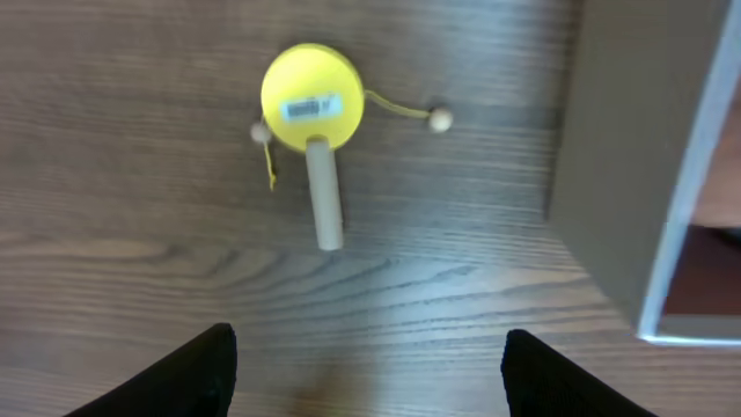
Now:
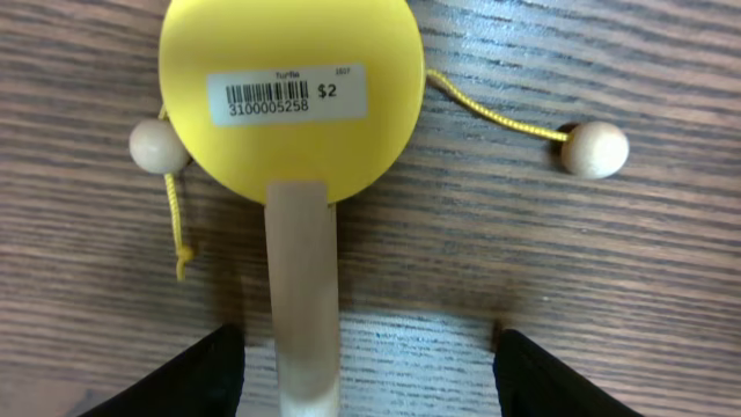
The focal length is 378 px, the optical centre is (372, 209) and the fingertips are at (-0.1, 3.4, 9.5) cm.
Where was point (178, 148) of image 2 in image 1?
[269, 132]
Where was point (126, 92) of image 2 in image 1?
[245, 109]
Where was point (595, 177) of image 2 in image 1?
[442, 132]
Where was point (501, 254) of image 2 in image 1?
[410, 170]
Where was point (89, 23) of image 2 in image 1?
[231, 83]
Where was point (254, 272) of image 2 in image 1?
[302, 186]
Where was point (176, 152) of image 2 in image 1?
[268, 133]
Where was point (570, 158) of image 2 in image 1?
[431, 124]
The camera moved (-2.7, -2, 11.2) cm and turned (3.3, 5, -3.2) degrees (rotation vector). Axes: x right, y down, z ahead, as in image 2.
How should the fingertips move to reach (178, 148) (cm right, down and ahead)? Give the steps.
Match in image 1: (269, 132)
Lens distortion: small
With the camera's turn undone = (269, 132) rotated by (-3.3, -5, 3.2) degrees = (238, 146)
Parallax in x = 238 - 178 = 60 px
Pixels from centre = 238 - 372 = -134 px
Depth = (focal length × move right - pixels from centre × move ahead) / parallax = (378 × (-2.7) - (-134) × 11.2) / 60 = (-1020.6 - (-1500.8)) / 60 = 480.2 / 60 = 8.0 cm
Right of the camera = (x - centre x) × depth / focal length = (178 - 372) × 8.0 / 378 = -4.1 cm
Down from the camera = (y - centre y) × depth / focal length = (148 - 209) × 8.0 / 378 = -1.3 cm
Offset = (right, down, depth) - fingertips = (-4.1, -1.3, 8.0) - (-0.1, 3.4, 9.5) = (-4.0, -4.7, -1.5) cm
Between the fingers? no
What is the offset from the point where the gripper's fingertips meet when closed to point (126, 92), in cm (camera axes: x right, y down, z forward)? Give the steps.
Match in image 1: (245, 109)
Lens distortion: small
With the camera's turn undone = (245, 109) rotated by (-3.3, -5, 3.2) degrees = (215, 121)
Parallax in x = 215 - 126 = 89 px
Pixels from centre = 215 - 372 = -157 px
Depth = (focal length × move right - pixels from centre × move ahead) / parallax = (378 × (-2.7) - (-157) × 11.2) / 89 = (-1020.6 - (-1758.4)) / 89 = 737.8 / 89 = 8.3 cm
Right of the camera = (x - centre x) × depth / focal length = (126 - 372) × 8.3 / 378 = -5.4 cm
Down from the camera = (y - centre y) × depth / focal length = (92 - 209) × 8.3 / 378 = -2.6 cm
Offset = (right, down, depth) - fingertips = (-5.4, -2.6, 8.3) - (-0.1, 3.4, 9.5) = (-5.3, -6.0, -1.2) cm
Between the fingers? no
